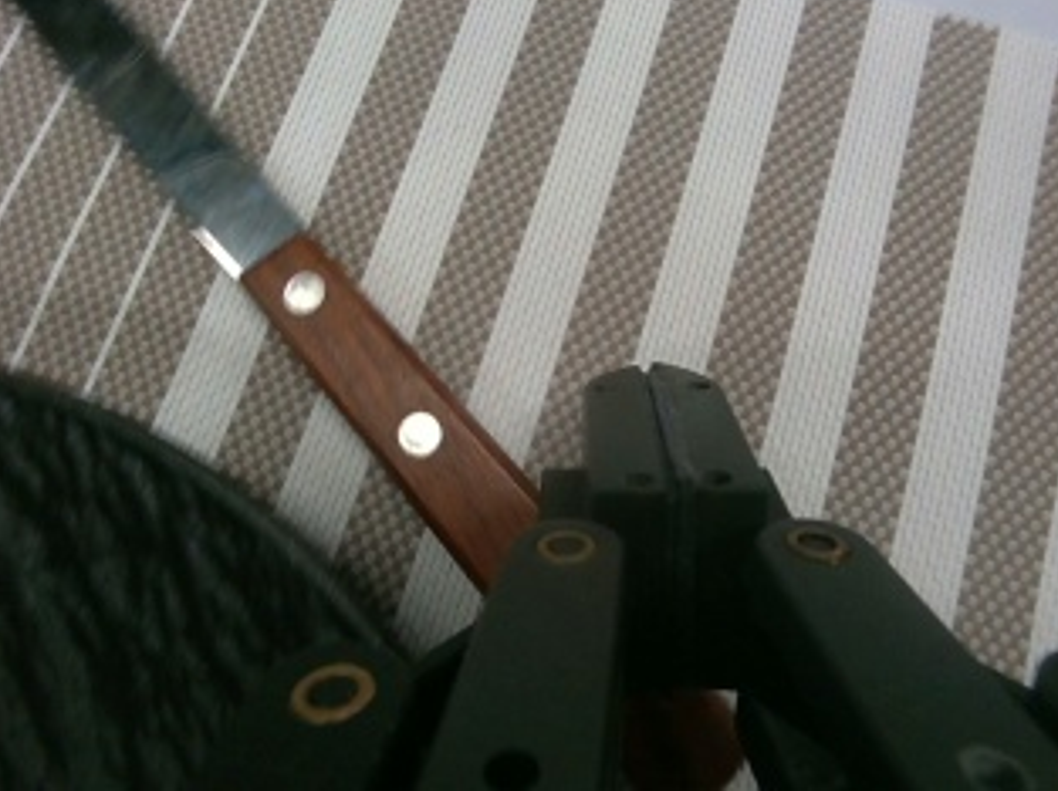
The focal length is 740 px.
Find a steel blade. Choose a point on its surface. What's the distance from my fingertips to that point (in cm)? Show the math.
Where the fingertips would meet: at (634, 441), depth ≈ 11.2 cm
Steel blade: at (157, 123), depth ≈ 12.0 cm
Ahead = object depth − fingertip depth = 12.0 − 11.2 = 0.8 cm
Right of the fingertips ≈ -7.8 cm
Down from the fingertips ≈ -5.2 cm
Total distance = √(ahead² + right² + down²) = √(0.8² + (-7.8)² + (-5.2)²) = 9.4 cm
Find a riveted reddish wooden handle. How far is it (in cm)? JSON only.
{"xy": [383, 414], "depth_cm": 9.0}
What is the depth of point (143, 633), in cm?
9.0
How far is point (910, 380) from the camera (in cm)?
11.4
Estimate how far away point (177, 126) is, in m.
0.12
